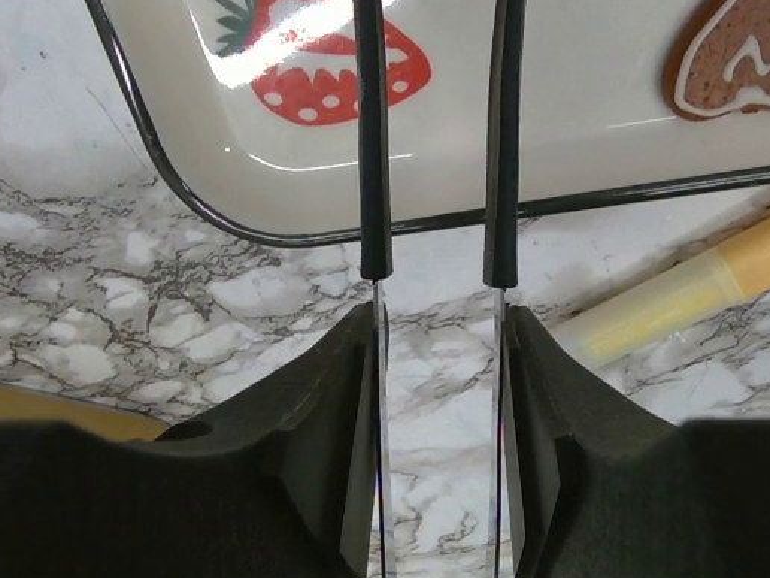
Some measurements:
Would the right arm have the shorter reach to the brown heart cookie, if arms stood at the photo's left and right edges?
yes
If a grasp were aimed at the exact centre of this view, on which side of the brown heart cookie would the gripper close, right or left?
left
